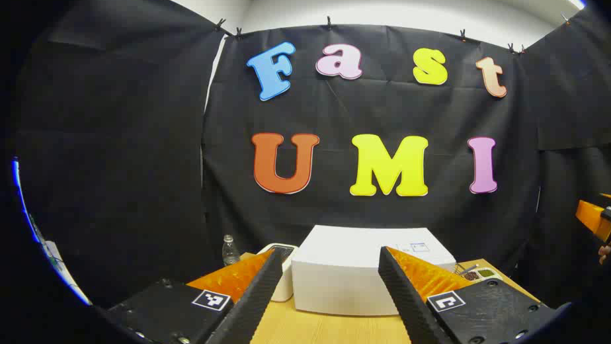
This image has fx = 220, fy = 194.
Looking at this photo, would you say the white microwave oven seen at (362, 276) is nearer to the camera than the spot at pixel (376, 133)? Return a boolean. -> True
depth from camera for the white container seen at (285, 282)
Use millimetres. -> 507 mm.
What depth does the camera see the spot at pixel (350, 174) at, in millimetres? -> 845 mm.
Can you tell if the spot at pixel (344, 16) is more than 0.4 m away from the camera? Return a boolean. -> True
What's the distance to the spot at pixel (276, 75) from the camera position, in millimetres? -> 908 mm.
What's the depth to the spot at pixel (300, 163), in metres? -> 0.878 m.
